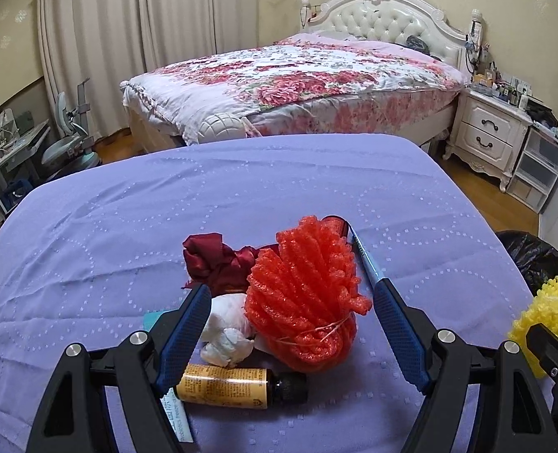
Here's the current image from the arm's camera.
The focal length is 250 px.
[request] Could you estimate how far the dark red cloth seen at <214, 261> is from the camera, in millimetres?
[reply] About 143 mm.
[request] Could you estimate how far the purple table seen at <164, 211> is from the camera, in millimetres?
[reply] About 248 mm.
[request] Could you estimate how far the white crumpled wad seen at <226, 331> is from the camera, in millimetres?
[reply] About 120 mm.
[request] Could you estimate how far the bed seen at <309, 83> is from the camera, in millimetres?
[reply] About 603 mm.
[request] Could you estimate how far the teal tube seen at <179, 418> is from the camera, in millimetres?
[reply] About 102 mm.
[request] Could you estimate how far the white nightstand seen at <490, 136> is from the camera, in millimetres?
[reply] About 1116 mm.
